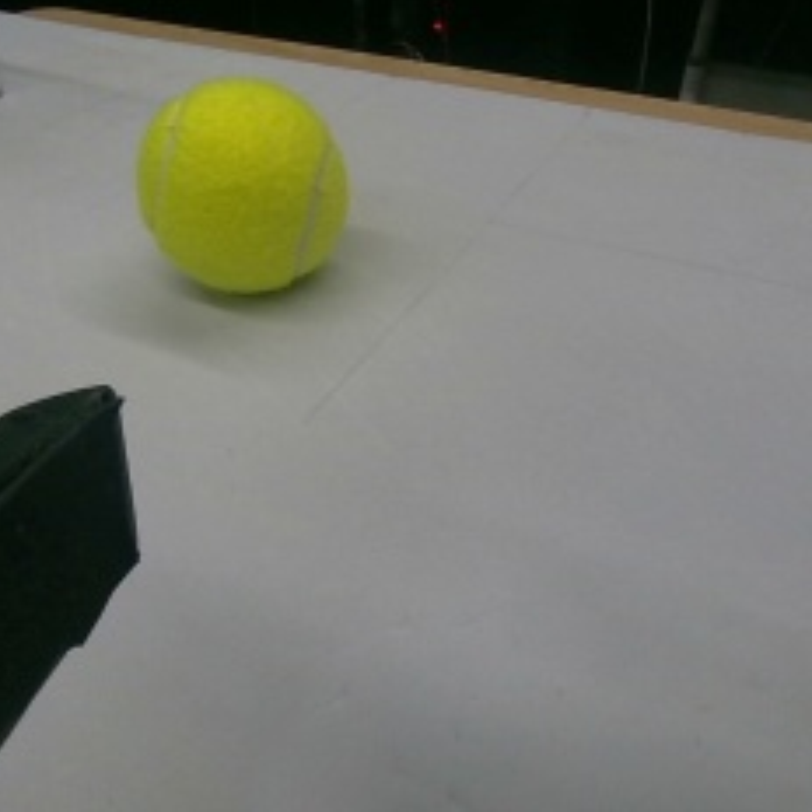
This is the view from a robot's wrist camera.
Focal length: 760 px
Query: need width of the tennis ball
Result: 6.1 cm
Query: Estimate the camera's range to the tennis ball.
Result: 21.4 cm
